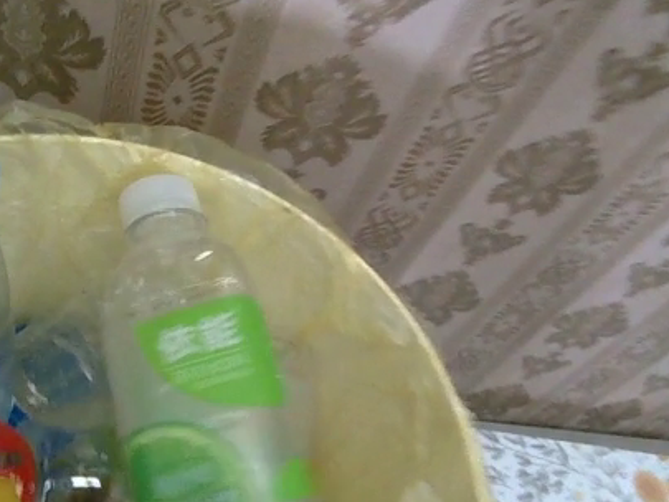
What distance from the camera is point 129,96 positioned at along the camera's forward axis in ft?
1.037

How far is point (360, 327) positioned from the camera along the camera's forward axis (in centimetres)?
26.3

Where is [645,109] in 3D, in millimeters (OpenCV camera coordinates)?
(165, -75, 342)

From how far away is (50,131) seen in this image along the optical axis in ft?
0.834

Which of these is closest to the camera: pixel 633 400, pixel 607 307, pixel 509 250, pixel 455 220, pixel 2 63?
pixel 2 63

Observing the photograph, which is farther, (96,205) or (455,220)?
(455,220)

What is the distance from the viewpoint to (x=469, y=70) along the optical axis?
0.316m

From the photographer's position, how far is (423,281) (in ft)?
1.491

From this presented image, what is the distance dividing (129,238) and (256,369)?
8.0 cm

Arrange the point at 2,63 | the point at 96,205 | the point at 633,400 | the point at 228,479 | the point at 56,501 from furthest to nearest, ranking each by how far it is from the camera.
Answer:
the point at 633,400 > the point at 2,63 > the point at 96,205 > the point at 56,501 > the point at 228,479

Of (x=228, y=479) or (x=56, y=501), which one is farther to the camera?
(x=56, y=501)

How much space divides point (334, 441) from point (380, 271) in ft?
0.586

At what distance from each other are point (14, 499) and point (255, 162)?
0.739 feet

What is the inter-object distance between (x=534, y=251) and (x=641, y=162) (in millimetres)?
92

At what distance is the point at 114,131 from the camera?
268 millimetres

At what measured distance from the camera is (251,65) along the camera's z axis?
0.307m

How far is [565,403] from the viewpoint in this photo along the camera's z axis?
63.5 cm

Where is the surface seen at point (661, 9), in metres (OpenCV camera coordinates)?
(0.149, -0.110, 0.295)

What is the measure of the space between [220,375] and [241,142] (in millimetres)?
157

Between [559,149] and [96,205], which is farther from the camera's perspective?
[559,149]

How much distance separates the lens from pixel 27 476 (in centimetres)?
22.7

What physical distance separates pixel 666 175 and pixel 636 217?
3.8 centimetres

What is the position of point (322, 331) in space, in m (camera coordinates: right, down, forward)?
(-0.005, 0.035, 0.277)
